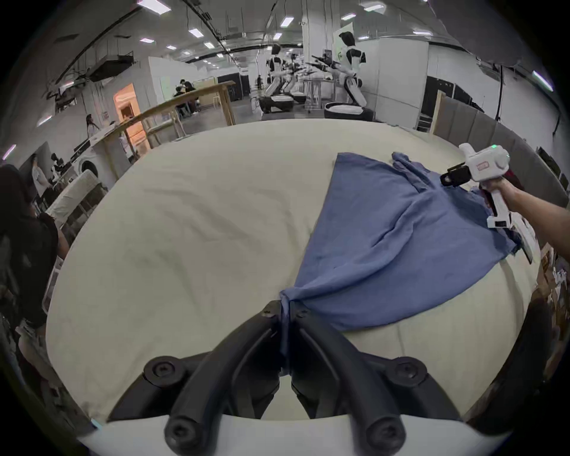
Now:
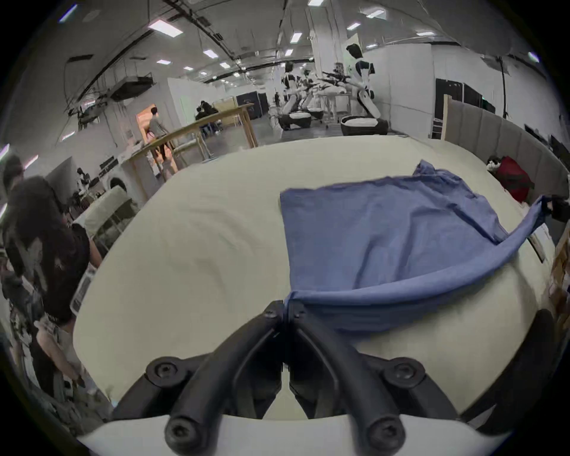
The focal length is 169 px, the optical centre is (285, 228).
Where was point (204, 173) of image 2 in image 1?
[176, 151]
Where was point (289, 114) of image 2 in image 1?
[271, 96]
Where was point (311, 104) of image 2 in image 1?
[295, 88]
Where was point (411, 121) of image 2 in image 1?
[396, 113]
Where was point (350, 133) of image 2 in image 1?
[335, 118]
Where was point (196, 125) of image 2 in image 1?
[172, 103]
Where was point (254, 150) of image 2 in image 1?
[232, 128]
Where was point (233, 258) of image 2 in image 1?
[201, 250]
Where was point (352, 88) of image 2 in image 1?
[339, 75]
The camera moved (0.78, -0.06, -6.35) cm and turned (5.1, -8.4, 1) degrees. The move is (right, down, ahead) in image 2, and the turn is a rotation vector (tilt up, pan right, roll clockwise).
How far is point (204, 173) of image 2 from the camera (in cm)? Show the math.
Same point in image 1: (176, 151)
Lens distortion: too large to triangulate
Depth ≈ 78.4 cm
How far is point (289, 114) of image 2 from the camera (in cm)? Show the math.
Same point in image 1: (271, 96)
Lens distortion: too large to triangulate
Depth ≈ 302.7 cm
